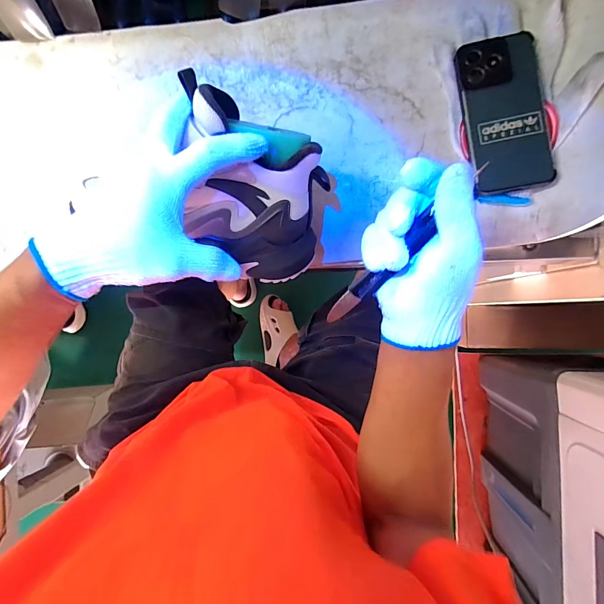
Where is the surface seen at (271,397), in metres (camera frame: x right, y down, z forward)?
(-0.039, 0.123, 0.452)

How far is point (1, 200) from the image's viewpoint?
1.455 feet

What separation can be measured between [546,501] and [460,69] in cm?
74.4

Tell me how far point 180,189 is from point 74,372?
48.60 inches

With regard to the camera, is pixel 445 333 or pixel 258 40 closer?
pixel 445 333

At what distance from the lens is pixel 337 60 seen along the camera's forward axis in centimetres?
40.4

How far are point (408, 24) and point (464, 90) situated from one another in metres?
0.104

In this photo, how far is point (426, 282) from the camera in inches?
11.42

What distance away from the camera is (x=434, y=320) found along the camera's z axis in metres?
0.298

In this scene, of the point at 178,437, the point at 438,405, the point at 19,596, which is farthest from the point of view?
the point at 178,437

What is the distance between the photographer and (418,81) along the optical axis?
39.6 cm

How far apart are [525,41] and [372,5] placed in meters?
0.171

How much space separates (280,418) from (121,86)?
439 millimetres

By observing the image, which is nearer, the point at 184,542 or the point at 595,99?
the point at 184,542

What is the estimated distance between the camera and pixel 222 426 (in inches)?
15.07

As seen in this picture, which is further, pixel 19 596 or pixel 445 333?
pixel 445 333

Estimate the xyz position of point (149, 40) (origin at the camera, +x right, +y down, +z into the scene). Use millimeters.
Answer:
(-184, -315, 422)

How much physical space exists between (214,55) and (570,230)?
43.8 centimetres

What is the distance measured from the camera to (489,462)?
90.8cm

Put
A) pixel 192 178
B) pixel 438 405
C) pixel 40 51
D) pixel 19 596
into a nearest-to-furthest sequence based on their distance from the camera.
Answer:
pixel 19 596
pixel 192 178
pixel 438 405
pixel 40 51

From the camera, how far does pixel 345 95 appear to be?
1.329 ft

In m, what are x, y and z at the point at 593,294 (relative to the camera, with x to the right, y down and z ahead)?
(0.337, -0.008, 0.404)

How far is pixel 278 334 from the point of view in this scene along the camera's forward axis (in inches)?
41.27
